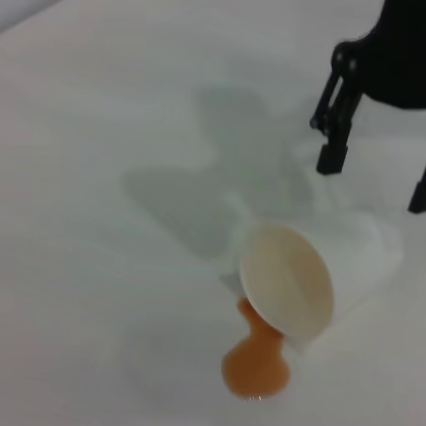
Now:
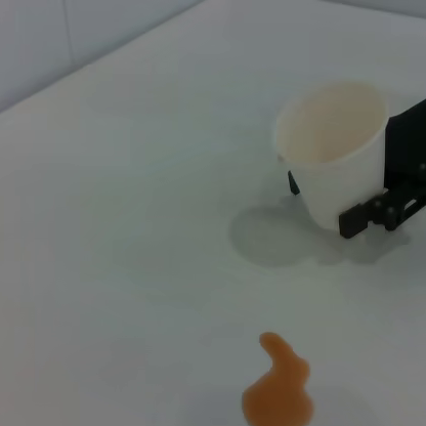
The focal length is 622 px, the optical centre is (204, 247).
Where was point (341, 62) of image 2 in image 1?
[310, 13]
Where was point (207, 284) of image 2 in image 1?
[183, 248]
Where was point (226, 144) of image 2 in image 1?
[197, 99]
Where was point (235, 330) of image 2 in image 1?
[212, 296]
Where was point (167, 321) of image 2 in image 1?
[145, 286]
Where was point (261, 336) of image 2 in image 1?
[238, 302]
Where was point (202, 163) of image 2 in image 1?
[173, 119]
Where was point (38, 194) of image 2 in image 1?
[3, 148]
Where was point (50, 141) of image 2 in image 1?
[12, 90]
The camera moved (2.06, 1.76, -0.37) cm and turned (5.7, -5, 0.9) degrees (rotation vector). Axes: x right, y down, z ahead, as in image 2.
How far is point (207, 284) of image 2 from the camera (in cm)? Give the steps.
In image 1: (183, 248)
Lens distortion: small
With the camera's turn undone = (183, 248) rotated by (-5.7, 5, -0.9) degrees = (238, 310)
Disparity in x = 238 - 207 = 31 px
Pixels from centre = 238 - 204 = 34 px
Depth = (focal length * move right - pixels from centre * move ahead) / disparity = (622 * 2.06 - 34 * (-0.37)) / 31 = (1281.32 - (-12.58)) / 31 = 1293.9 / 31 = 41.7 cm
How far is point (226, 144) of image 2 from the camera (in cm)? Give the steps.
In image 1: (197, 99)
Lens distortion: small
With the camera's turn undone = (197, 99) rotated by (-5.7, 5, -0.9) degrees = (249, 163)
Disparity in x = 249 - 226 = 23 px
Pixels from centre = 249 - 204 = 45 px
Depth = (focal length * move right - pixels from centre * move ahead) / disparity = (622 * 2.06 - 45 * (-0.37)) / 23 = (1281.32 - (-16.65)) / 23 = 1297.97 / 23 = 56.4 cm
